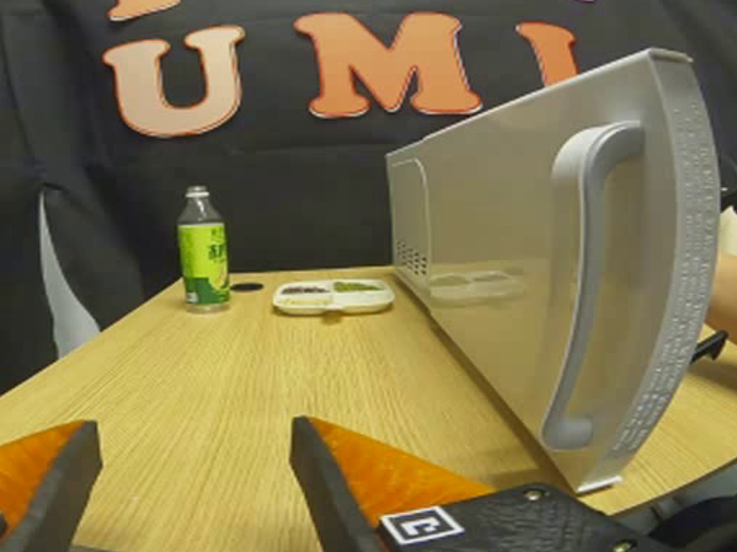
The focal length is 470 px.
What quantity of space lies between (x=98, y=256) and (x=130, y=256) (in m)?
0.08

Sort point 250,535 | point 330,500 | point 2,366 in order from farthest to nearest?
point 2,366 > point 250,535 > point 330,500

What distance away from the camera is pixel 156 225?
3.070ft

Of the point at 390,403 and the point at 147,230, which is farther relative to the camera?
the point at 147,230

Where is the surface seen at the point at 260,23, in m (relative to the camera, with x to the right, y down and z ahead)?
(-0.185, -0.616, 0.851)

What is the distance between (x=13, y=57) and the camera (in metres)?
0.71

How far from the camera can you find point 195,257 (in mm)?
567

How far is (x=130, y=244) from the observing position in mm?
951

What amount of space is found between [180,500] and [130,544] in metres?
0.04

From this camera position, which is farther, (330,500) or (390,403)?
(390,403)

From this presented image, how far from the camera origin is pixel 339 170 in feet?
3.10

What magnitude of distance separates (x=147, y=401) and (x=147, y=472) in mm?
105

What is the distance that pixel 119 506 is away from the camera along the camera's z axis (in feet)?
0.64

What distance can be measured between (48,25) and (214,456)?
45.16 inches

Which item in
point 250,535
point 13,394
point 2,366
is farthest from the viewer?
point 2,366

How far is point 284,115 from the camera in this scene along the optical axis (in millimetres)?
903

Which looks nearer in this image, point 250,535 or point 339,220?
point 250,535

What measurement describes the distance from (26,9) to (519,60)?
116.1 cm

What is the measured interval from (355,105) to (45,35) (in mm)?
760

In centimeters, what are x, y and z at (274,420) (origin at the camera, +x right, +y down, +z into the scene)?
(-6.1, 11.9, 31.7)

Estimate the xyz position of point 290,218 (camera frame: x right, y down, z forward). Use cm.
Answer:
(-16.3, -13.6, 95.7)

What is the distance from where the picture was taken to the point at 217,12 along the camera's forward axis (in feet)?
2.74

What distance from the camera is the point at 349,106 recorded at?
915 millimetres
